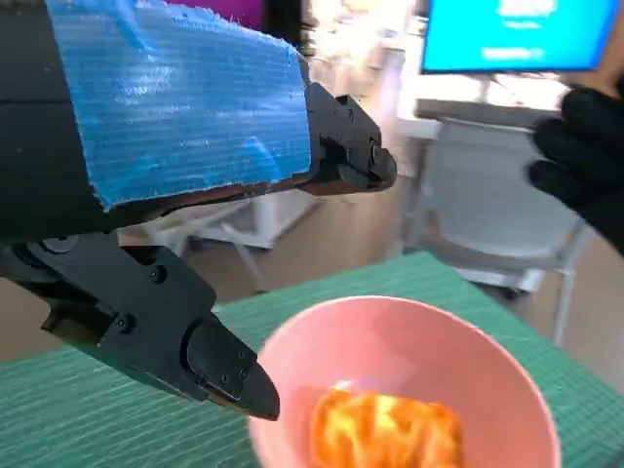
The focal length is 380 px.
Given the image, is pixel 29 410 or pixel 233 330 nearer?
pixel 29 410

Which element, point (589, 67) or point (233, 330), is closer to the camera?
point (233, 330)

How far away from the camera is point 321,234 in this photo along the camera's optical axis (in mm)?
2056

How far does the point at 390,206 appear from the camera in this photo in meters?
2.385

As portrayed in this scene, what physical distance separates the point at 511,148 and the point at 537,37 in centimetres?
43.3

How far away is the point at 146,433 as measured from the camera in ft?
1.050

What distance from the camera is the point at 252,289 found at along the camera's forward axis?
5.433 feet

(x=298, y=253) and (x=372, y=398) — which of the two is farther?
(x=298, y=253)

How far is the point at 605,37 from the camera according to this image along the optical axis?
1141 mm

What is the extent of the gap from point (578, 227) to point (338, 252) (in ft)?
3.514

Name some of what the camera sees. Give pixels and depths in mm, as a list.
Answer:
- bowl [457,340]: 324 mm
- bread [386,434]: 276 mm

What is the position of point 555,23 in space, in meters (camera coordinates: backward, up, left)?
(-1.108, 0.622, -0.715)

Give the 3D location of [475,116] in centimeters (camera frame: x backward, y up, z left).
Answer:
(-108.8, 34.3, -47.1)

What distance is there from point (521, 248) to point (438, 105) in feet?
1.701

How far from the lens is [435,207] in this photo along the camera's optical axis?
1107mm

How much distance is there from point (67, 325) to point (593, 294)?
1.987 metres

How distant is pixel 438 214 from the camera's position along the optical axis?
1.113 metres

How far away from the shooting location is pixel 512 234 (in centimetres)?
105.8
